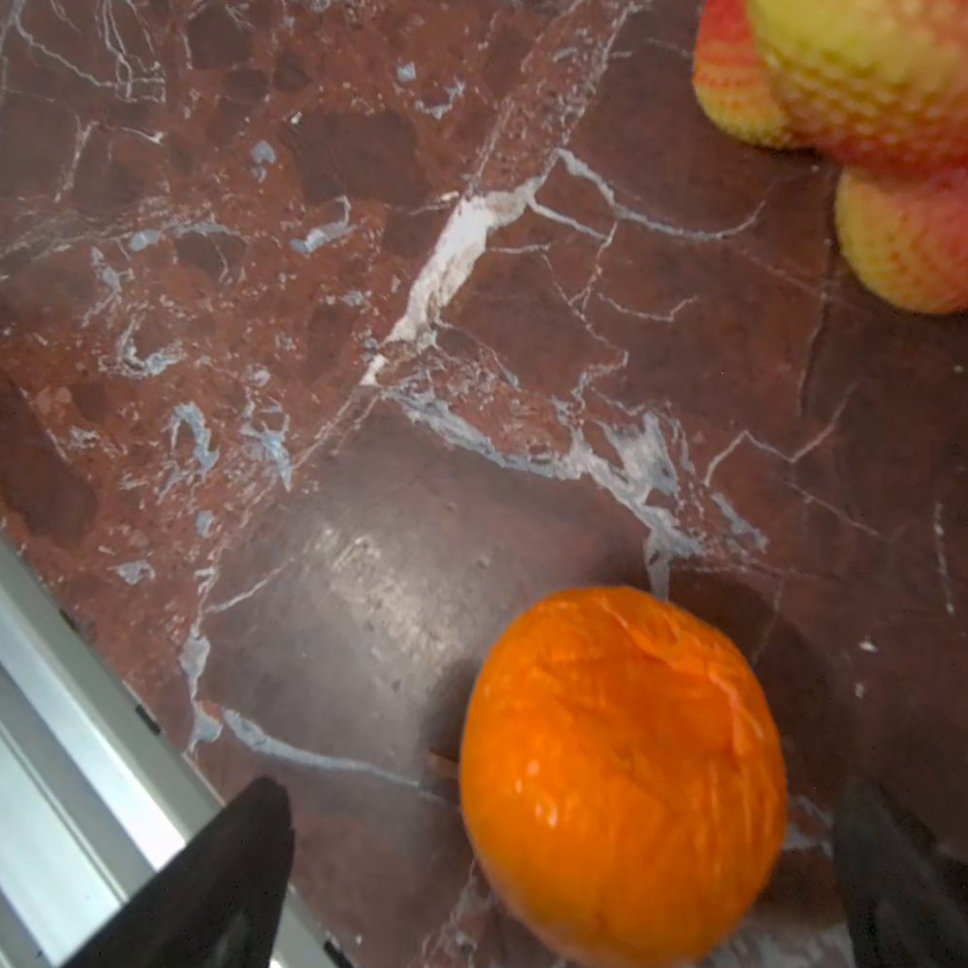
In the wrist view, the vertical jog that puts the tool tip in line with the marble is seven centimetres up.
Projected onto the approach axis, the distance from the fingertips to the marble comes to ten centimetres.
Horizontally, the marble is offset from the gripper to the left.
